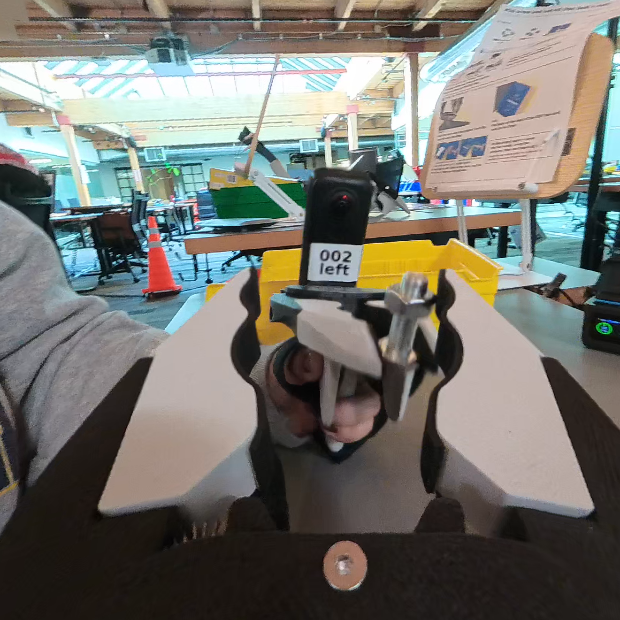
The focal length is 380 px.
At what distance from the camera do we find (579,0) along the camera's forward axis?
11.739 ft

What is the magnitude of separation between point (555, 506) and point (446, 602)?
1.01 inches

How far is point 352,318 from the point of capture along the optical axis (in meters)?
0.17

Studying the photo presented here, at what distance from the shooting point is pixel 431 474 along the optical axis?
0.248ft

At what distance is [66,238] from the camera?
5.35 metres

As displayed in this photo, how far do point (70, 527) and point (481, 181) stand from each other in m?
0.74

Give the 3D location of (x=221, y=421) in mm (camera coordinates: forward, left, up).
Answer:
(78, 17, -22)

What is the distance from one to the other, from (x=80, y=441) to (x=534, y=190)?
66.0cm

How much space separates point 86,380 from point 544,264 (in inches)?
31.49

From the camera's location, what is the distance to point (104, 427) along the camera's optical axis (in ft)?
0.26

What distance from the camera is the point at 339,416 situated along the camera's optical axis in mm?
230

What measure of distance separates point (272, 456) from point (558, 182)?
56.3cm

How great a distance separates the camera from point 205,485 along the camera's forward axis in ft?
0.22

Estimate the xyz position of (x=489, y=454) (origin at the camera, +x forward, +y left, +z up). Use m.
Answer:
(0.066, -0.033, -0.026)

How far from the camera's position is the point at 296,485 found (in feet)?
0.83

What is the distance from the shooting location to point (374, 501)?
0.755 ft

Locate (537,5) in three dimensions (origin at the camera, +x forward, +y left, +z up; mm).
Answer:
(708, -466, 617)
